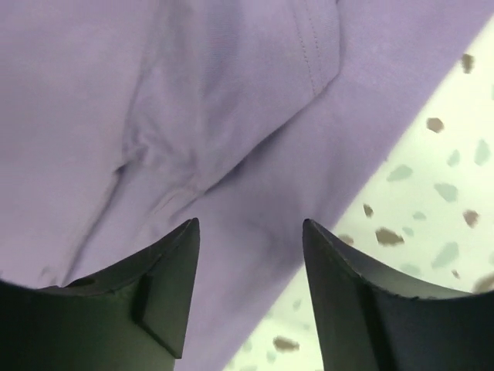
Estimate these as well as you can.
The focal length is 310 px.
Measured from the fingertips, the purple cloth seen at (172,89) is 9.1 cm away.
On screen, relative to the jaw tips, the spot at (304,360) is lower.
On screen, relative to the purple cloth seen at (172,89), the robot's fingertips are lower.
